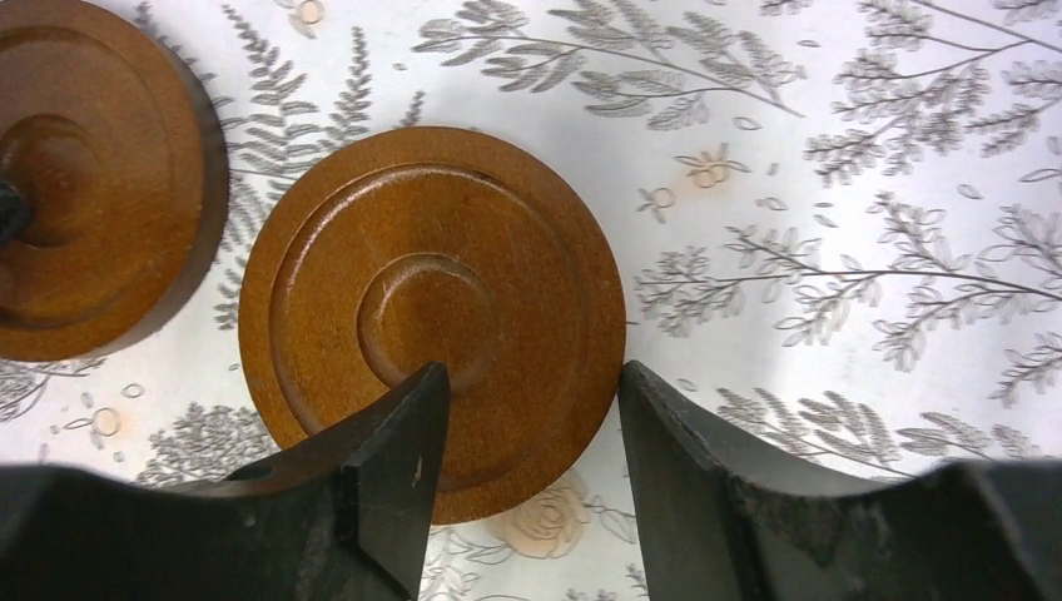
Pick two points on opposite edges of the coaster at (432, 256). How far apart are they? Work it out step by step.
True size ≈ 10.9 cm
Edges: (263, 229), (610, 402)
Size in the image = √((610 - 263)² + (402 - 229)²) = 388 px
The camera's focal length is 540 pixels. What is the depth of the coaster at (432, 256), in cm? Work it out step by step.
Distance from the camera = focal length × true size / size in the image = 540 × 10.9 / 388 = 15.2 cm
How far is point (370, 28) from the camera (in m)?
0.16
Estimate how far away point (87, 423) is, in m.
0.17
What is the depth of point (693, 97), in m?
0.15
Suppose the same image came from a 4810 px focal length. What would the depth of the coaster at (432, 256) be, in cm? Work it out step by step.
Distance from the camera = focal length × true size / size in the image = 4810 × 10.9 / 388 = 135.1 cm
